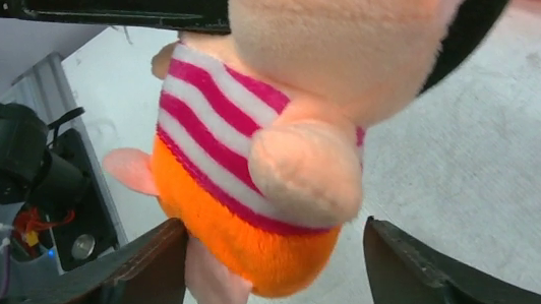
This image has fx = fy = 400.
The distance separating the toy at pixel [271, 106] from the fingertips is 5 cm.
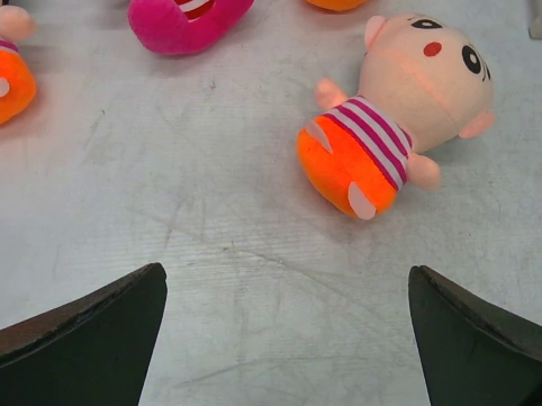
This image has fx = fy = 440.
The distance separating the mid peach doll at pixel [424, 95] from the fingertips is 22 cm.
